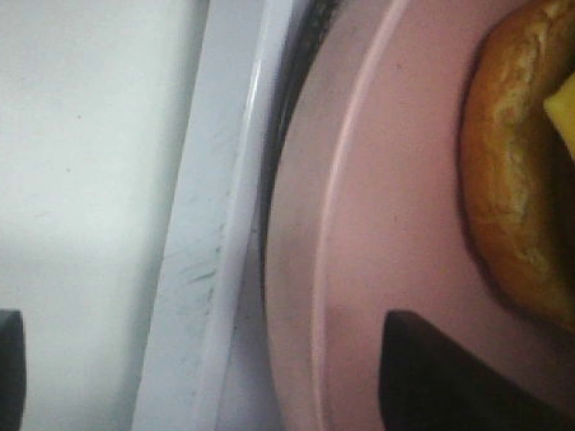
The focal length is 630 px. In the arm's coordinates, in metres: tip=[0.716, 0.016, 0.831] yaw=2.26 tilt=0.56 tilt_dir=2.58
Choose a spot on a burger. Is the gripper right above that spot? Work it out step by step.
Burger: at (536, 169)
Going straight down, the gripper lands at: (66, 252)
Error right in the picture: about 0.099 m
Error up in the picture: about 0.027 m
Picture right, in the arm's axes = (cos(yaw), sin(yaw)) = (cos(2.26), sin(2.26)) = (-0.636, 0.772)
Picture up, in the arm's axes = (-sin(yaw), cos(yaw)) = (-0.772, -0.636)
Move = error right * picture right + error up * picture up = 0.099 * (-0.636, 0.772) + 0.027 * (-0.772, -0.636) = (-0.084, 0.059) m
Goal = tip + move = (0.716, 0.016) + (-0.084, 0.059) = (0.632, 0.075) m
Length of the move = sqrt((-0.084)^2 + 0.059^2) = 0.103 m
Lined up (within 0.02 m)? 0.103 >= 0.02, so no
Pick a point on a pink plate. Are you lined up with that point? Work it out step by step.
Pink plate: at (378, 239)
Going straight down, the gripper lands at: (66, 252)
Error right in the picture: about 0.068 m
Error up in the picture: about 0.007 m
Picture right, in the arm's axes = (cos(yaw), sin(yaw)) = (cos(2.26), sin(2.26)) = (-0.636, 0.772)
Picture up, in the arm's axes = (-sin(yaw), cos(yaw)) = (-0.772, -0.636)
Move = error right * picture right + error up * picture up = 0.068 * (-0.636, 0.772) + 0.007 * (-0.772, -0.636) = (-0.049, 0.048) m
Goal = tip + move = (0.716, 0.016) + (-0.049, 0.048) = (0.667, 0.064) m
Length of the move = sqrt((-0.049)^2 + 0.048^2) = 0.069 m
Lined up (within 0.02 m)? 0.069 >= 0.02, so no
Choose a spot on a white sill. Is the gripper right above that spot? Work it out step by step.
White sill: at (206, 228)
Going straight down, the gripper lands at: (66, 252)
Error right in the picture: about 0.024 m
Error up in the picture: about 0.013 m
Picture right, in the arm's axes = (cos(yaw), sin(yaw)) = (cos(2.26), sin(2.26)) = (-0.636, 0.772)
Picture up, in the arm's axes = (-sin(yaw), cos(yaw)) = (-0.772, -0.636)
Move = error right * picture right + error up * picture up = 0.024 * (-0.636, 0.772) + 0.013 * (-0.772, -0.636) = (-0.025, 0.010) m
Goal = tip + move = (0.716, 0.016) + (-0.025, 0.010) = (0.691, 0.026) m
Length of the move = sqrt((-0.025)^2 + 0.010^2) = 0.027 m
Lined up (within 0.02 m)? 0.027 >= 0.02, so no
